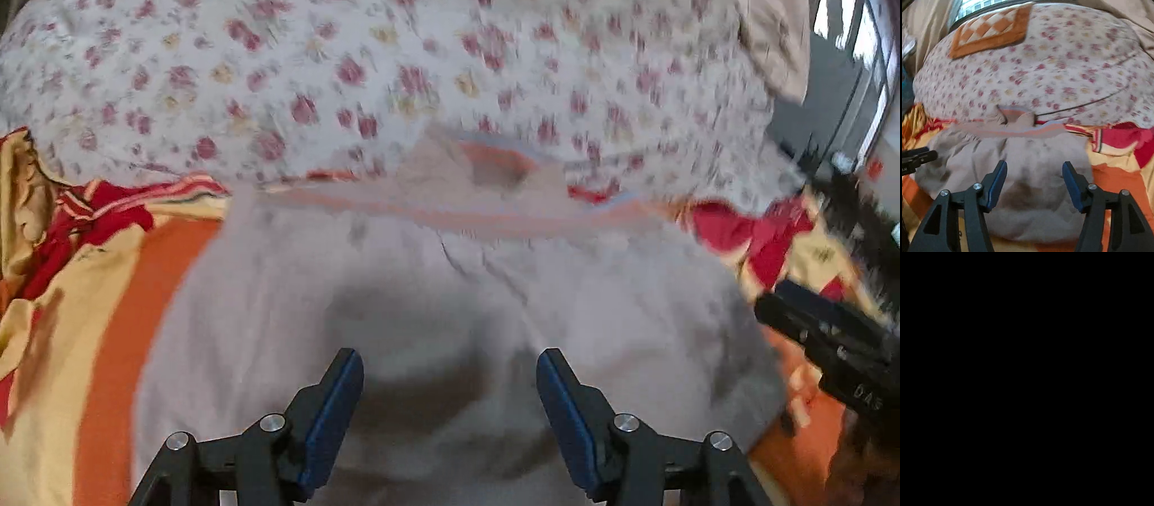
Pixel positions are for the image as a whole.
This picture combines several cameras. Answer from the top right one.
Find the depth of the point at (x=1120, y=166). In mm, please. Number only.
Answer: 207
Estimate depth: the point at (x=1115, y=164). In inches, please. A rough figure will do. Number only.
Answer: 8
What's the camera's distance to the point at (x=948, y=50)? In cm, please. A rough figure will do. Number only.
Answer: 44
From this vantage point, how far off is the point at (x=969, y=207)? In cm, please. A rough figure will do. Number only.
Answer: 5
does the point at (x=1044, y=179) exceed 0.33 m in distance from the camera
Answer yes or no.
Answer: No.
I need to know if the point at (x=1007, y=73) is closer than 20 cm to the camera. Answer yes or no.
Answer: No.
